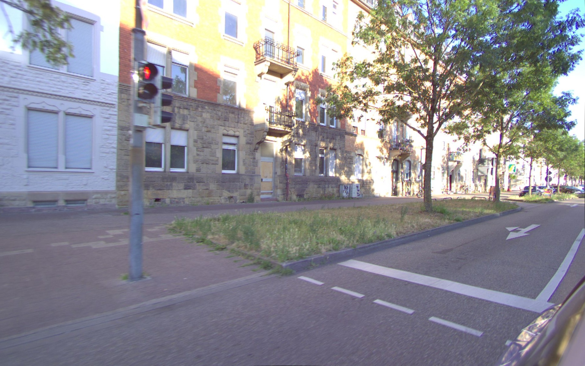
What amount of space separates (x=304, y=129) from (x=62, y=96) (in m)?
12.9

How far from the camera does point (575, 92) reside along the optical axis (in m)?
17.5

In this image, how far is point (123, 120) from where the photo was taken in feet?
41.4

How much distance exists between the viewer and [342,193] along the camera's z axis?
2224 cm

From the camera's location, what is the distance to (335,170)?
22553 mm

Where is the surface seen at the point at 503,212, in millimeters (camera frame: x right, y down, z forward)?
(10846, 1611, 15245)

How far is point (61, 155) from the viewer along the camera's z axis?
11.2 metres

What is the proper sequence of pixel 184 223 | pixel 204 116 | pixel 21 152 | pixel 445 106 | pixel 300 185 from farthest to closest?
pixel 300 185
pixel 204 116
pixel 445 106
pixel 21 152
pixel 184 223

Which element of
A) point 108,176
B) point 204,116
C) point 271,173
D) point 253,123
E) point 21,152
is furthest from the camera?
point 271,173

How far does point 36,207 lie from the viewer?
35.3 feet

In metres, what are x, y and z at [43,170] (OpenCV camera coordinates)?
(-8.81, -0.31, 10.85)

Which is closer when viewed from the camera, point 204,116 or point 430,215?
point 430,215

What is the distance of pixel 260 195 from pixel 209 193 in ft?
11.6

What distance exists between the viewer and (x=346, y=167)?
23167mm

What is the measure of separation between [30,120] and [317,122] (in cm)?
1501

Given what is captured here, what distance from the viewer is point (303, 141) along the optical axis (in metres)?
19.9

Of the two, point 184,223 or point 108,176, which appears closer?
point 184,223

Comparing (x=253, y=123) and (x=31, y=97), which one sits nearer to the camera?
(x=31, y=97)

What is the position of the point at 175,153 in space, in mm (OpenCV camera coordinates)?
(-6108, -1362, 16369)

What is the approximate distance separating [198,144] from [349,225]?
926 cm

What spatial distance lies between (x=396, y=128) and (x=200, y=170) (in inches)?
815

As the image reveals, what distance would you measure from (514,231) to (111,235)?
11.6 metres

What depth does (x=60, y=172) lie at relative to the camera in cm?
1120
